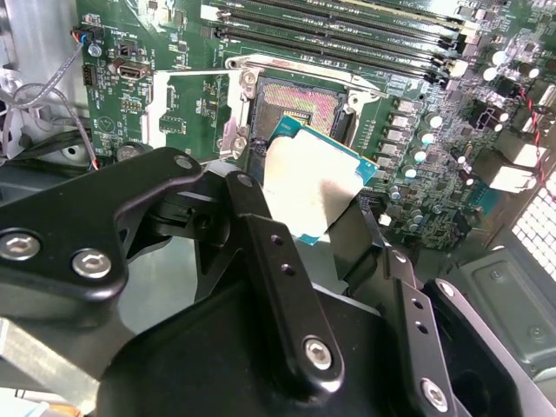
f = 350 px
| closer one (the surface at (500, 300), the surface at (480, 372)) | surface at (480, 372) |
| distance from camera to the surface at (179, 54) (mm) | 216 |
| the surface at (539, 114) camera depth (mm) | 216 |
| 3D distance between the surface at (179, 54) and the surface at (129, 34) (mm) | 32 |
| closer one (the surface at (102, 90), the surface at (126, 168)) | surface at (126, 168) |
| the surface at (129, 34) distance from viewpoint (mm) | 211 |
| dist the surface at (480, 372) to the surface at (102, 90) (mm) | 254 |
